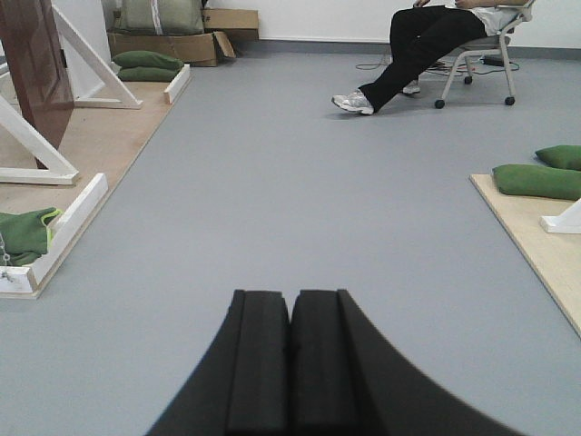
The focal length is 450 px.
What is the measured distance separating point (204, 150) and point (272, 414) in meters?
2.28

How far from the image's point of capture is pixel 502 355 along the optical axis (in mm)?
1223

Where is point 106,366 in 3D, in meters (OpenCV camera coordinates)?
(-0.471, 0.422, 1.161)

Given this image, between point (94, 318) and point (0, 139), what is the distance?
4.886 ft

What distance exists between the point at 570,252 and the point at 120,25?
3.34 m

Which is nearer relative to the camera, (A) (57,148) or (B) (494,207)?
(B) (494,207)

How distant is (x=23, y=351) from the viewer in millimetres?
1197

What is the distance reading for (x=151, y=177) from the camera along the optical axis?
2.05 m

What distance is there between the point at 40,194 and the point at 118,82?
1.07 meters

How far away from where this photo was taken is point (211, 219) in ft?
5.79

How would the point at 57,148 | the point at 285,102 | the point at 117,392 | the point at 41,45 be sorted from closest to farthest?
the point at 117,392, the point at 41,45, the point at 57,148, the point at 285,102

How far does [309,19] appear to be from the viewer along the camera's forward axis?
4003 millimetres

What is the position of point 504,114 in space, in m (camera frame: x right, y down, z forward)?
(1.351, -0.554, 2.859)

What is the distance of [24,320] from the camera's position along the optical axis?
4.240ft

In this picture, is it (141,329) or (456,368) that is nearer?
(456,368)

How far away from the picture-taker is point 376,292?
1430 mm

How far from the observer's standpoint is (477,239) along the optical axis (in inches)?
66.59

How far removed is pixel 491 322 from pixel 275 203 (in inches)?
36.44

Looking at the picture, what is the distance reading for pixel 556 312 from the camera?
1367 millimetres

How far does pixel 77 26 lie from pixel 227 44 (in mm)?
1289

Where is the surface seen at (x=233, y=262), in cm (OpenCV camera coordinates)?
(-19.4, 20.7, 153.9)

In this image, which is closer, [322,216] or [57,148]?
[322,216]

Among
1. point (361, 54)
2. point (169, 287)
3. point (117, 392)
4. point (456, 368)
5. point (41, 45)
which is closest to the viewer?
point (117, 392)
